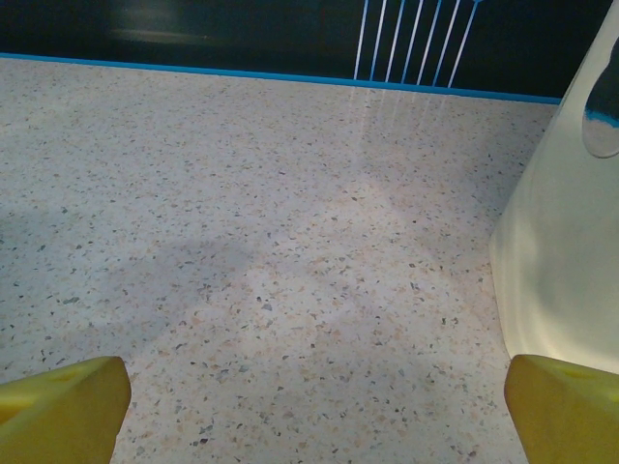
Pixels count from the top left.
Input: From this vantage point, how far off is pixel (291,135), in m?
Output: ~0.321 metres.
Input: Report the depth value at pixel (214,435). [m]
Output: ~0.155 metres.
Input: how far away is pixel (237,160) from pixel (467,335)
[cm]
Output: ~19.9 centimetres.
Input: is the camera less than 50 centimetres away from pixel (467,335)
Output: Yes.
